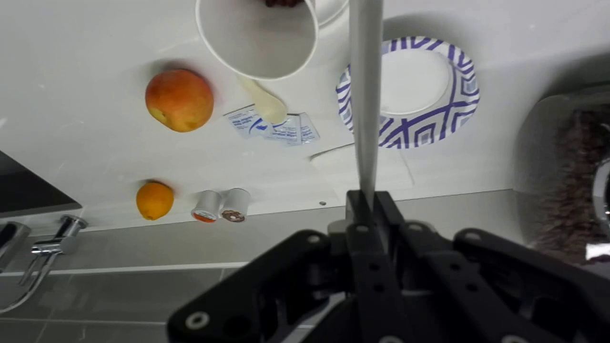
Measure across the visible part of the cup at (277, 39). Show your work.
True span ≈ 8.5 cm
Edges: (205, 39), (317, 39)
Apparent span = 317 - 205 = 112 px
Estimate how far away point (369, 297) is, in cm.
8.5
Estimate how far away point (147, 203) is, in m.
0.614
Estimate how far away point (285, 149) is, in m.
0.524
